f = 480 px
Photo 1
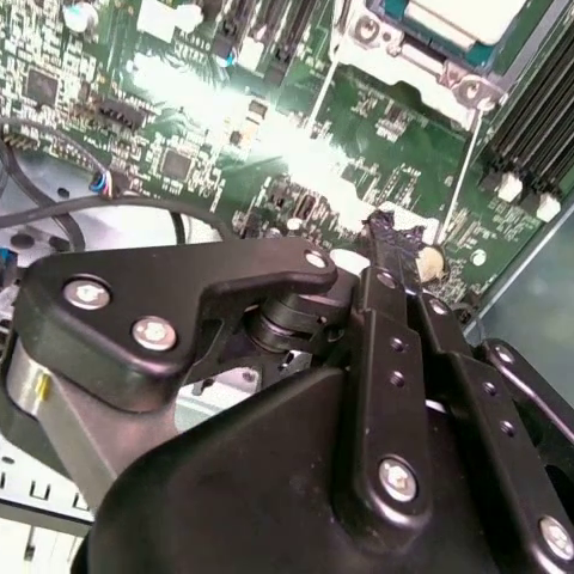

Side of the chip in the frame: left.
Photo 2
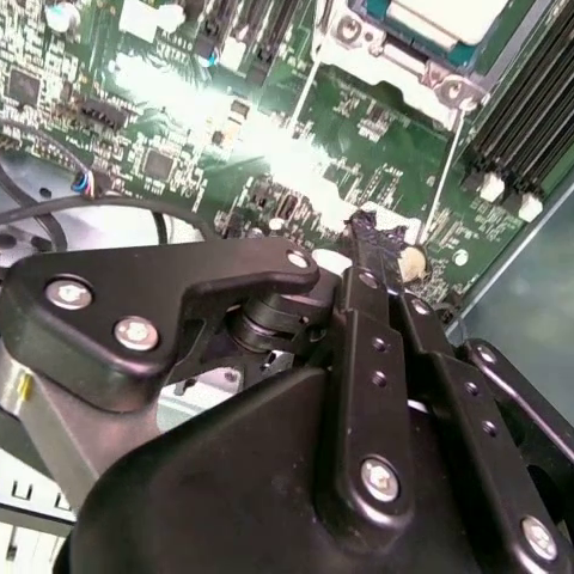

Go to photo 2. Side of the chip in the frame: left.
